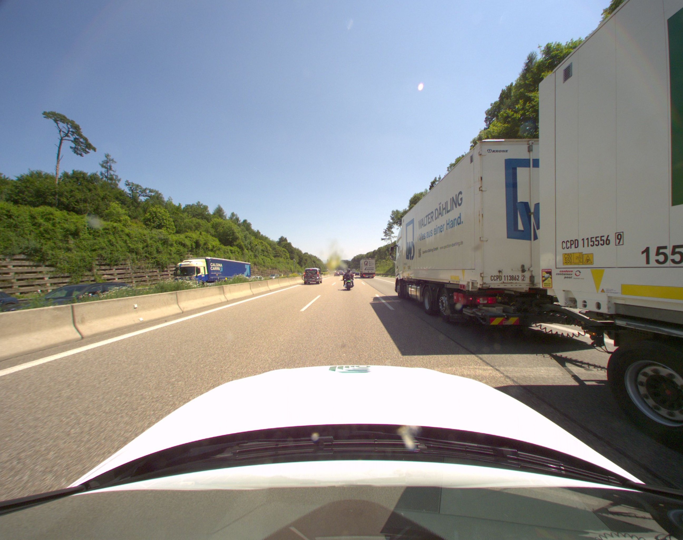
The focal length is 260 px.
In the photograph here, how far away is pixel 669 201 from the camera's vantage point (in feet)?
6.85

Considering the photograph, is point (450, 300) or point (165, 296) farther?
point (165, 296)

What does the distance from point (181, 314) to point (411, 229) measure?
9240mm

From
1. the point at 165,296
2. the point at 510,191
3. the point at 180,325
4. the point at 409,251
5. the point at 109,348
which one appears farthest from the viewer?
the point at 409,251

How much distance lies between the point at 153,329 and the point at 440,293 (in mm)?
7991

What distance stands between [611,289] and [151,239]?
4932cm

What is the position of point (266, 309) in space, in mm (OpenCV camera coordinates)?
(-3212, 1621, 10335)

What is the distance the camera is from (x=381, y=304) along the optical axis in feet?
36.0

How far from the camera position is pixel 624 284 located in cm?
242

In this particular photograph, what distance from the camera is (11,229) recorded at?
22.9 metres

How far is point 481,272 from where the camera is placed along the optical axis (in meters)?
5.01

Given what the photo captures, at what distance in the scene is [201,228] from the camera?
61320 mm

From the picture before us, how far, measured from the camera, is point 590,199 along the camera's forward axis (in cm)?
274

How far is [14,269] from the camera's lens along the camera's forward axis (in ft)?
73.7

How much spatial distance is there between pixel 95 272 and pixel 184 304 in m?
30.2

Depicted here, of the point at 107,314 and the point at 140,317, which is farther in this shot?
the point at 140,317

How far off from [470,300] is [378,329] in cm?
223

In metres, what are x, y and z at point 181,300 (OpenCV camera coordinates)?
(-6.24, 1.18, 9.66)

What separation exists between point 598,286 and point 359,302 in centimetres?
971

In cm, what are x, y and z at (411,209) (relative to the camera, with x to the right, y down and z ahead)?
(266, -237, 1048)

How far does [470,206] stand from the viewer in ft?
17.7

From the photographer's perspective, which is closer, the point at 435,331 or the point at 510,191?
the point at 510,191

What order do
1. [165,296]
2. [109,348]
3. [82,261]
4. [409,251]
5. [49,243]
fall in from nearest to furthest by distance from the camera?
[109,348] → [165,296] → [409,251] → [49,243] → [82,261]
